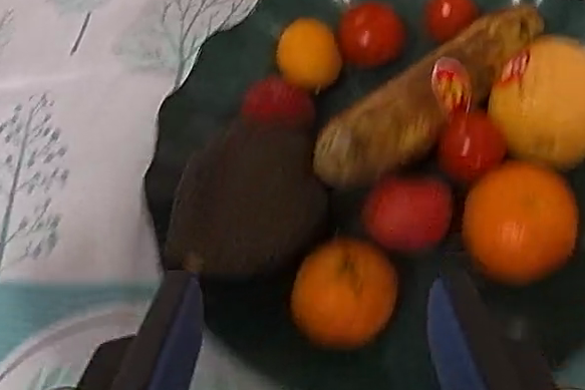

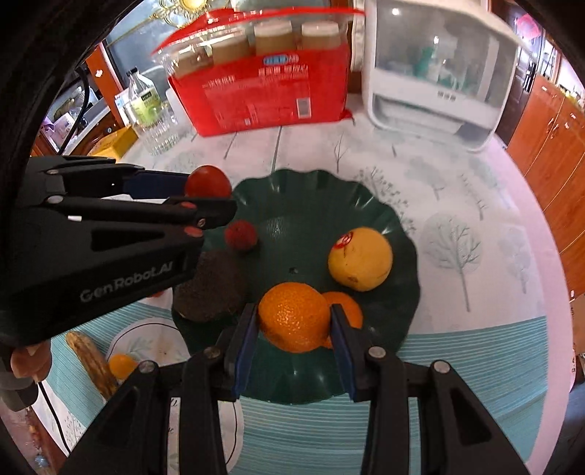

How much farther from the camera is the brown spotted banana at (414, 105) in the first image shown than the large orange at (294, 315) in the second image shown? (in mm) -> 141 mm
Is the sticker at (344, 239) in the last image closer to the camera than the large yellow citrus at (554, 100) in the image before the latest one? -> yes
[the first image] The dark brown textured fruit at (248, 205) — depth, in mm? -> 227 mm
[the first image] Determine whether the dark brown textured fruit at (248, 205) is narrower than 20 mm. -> no
